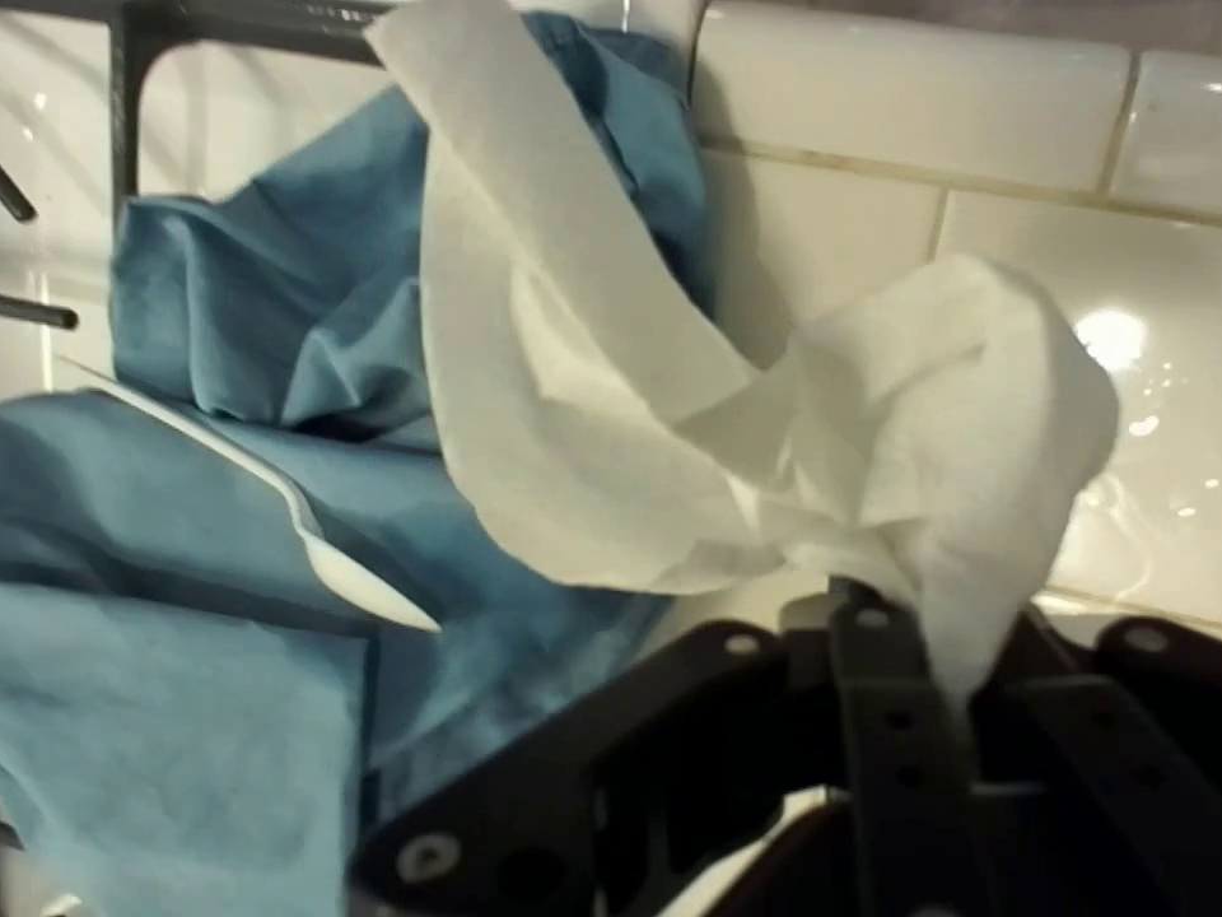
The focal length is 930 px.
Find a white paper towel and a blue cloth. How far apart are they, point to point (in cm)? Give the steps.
White paper towel: at (884, 462), depth: about 15.7 cm
Blue cloth: at (199, 721), depth: about 25.6 cm
Difference in the image plane: about 18.4 cm
Depth difference = 25.6 - 15.7 = 9.9 cm
Distance = sqrt(difference in the image plane^2 + depth difference^2) = sqrt(18.4^2 + 9.9^2) = 20.9 cm
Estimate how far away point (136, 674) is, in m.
0.26
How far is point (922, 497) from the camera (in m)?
0.15
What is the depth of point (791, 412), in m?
0.16
